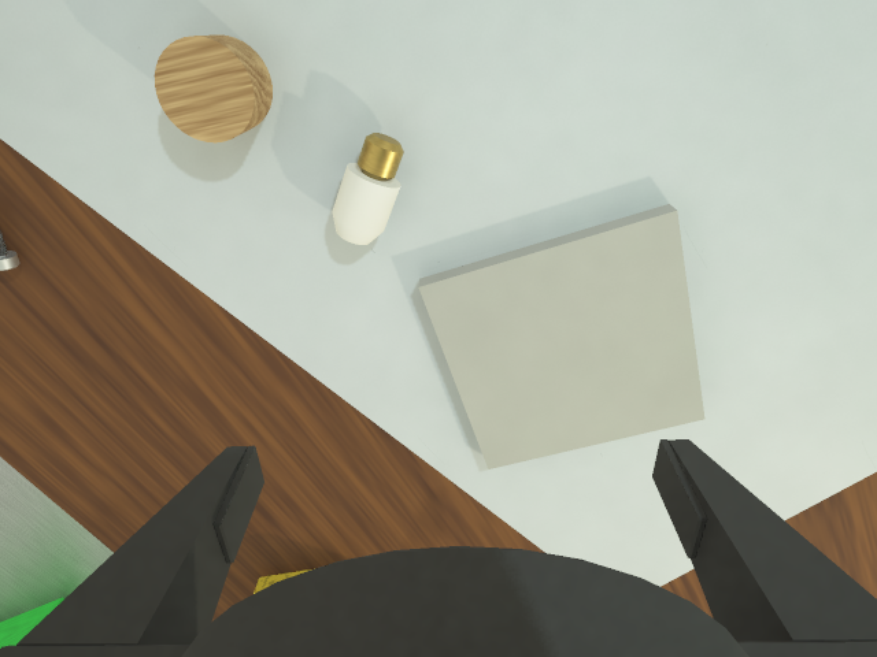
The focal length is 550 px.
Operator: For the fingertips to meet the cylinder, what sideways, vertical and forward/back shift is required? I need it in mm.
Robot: The move is 79 mm left, 66 mm up and 102 mm forward.
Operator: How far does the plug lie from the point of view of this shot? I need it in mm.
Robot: Maybe 196 mm.
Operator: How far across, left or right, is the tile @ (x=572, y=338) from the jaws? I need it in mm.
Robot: It comes to 52 mm right.
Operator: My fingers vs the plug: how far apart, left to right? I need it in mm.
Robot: It comes to 30 mm left.
